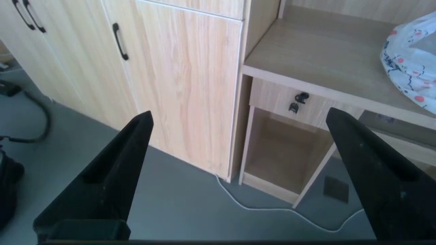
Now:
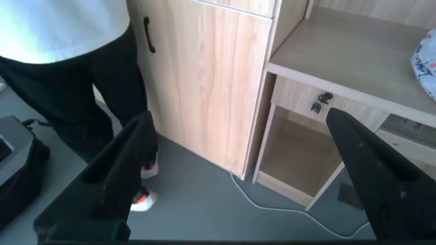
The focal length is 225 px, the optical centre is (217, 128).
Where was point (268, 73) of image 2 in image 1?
[244, 75]
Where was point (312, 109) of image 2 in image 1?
[290, 109]
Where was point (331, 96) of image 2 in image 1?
[307, 95]
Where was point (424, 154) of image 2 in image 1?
[398, 147]
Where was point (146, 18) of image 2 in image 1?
[115, 25]
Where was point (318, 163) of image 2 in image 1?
[302, 160]
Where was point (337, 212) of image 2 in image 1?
[323, 207]
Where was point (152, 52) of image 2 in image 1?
[125, 59]
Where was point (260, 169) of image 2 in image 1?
[245, 171]
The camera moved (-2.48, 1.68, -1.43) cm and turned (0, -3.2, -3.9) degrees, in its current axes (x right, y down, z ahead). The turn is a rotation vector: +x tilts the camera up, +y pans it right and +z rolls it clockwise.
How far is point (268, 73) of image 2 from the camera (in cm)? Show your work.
In image 1: (244, 75)
Lens distortion: small
With the camera's turn undone = (244, 75) rotated by (0, 3.2, 3.9) degrees = (260, 77)
Shift in x = 260 − 268 = -8 px, too small to triangulate
Depth ≈ 65.1 cm
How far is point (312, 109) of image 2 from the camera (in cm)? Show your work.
In image 1: (290, 109)
Lens distortion: small
With the camera's turn undone = (290, 109) rotated by (0, 3.2, 3.9) degrees = (305, 114)
Shift in x = 305 − 312 = -7 px, too small to triangulate
Depth ≈ 62.7 cm
